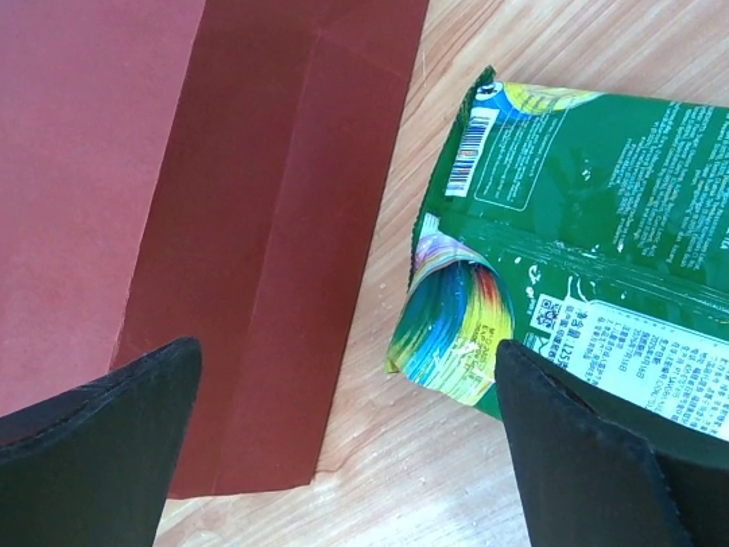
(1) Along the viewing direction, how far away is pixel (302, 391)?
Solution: 25.6 centimeters
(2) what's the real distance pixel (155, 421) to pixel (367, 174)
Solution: 16.5 centimeters
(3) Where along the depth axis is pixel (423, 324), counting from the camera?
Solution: 20.8 centimeters
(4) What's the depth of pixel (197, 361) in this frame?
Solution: 14.9 centimeters
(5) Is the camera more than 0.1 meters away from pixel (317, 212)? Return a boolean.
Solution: true
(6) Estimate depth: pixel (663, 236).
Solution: 16.4 centimeters
